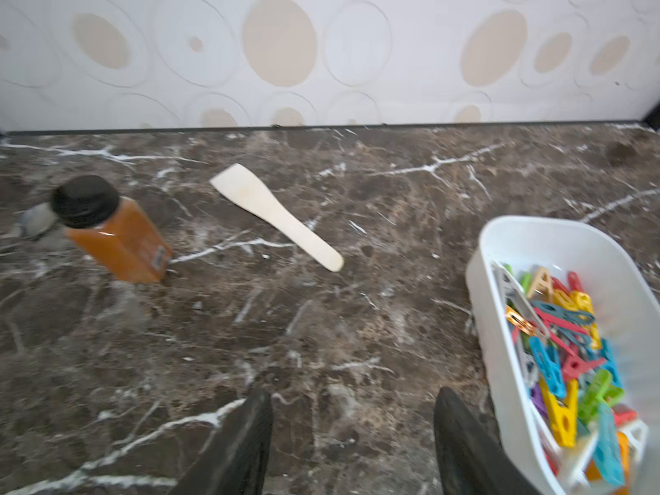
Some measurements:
When the spot at (43, 392) and the spot at (495, 57) are compared by distance to the camera, the closer is the spot at (43, 392).
The spot at (117, 29) sits 37.2 cm from the camera.
From the look of it, the spot at (640, 238) is 36.0 cm from the camera.
Depth-wise, of the spot at (45, 57) and the spot at (636, 480), the nearer is the spot at (636, 480).
The spot at (45, 57) and the spot at (43, 392) are 38.9 cm apart.
The spot at (144, 208) lies at a distance from the spot at (640, 238) of about 67.3 cm.
The spot at (144, 208) appears at a camera distance of 36.5 cm.
